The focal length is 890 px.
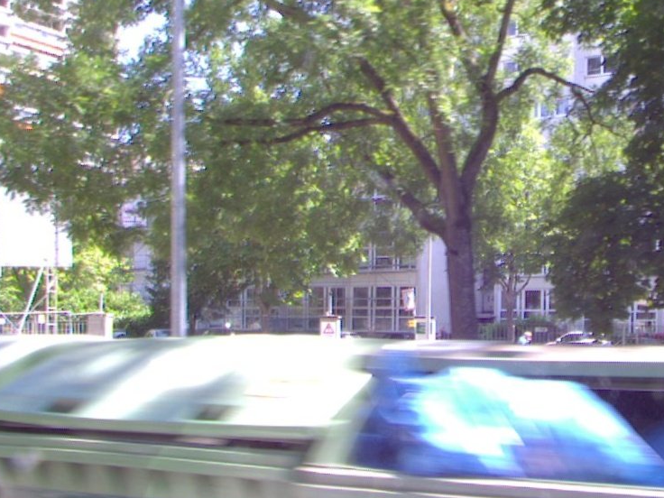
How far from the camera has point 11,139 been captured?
38.4ft

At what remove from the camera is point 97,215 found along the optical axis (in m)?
16.2

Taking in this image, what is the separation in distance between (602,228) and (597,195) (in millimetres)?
2093

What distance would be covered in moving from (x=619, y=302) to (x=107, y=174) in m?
9.34

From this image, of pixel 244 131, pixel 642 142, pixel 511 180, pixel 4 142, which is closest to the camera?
pixel 4 142

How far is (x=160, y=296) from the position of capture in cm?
5525

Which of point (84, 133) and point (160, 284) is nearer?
point (84, 133)

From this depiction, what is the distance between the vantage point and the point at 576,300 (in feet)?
58.2

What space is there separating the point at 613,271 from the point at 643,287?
333 cm

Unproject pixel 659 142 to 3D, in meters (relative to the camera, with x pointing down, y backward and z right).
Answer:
(-2.15, -17.61, 6.73)

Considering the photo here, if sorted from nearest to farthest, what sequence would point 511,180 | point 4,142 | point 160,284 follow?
point 4,142 → point 511,180 → point 160,284

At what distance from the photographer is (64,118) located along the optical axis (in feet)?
37.8

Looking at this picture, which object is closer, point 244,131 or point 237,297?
point 244,131

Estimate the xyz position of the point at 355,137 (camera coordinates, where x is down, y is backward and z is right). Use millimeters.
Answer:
(-1902, -16218, 466)

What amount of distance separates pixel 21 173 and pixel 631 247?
33.6 feet

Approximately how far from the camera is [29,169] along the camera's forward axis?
14038mm

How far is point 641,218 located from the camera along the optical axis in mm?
16349

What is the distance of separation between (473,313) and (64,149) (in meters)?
6.30

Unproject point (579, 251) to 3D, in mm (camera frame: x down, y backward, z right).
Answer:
(16, -15987, 4590)

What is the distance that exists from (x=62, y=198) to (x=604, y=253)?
10781 mm

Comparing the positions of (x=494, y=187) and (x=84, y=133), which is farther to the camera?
(x=494, y=187)

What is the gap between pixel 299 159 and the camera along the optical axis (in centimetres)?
1702

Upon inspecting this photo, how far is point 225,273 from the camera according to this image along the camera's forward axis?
53493 mm
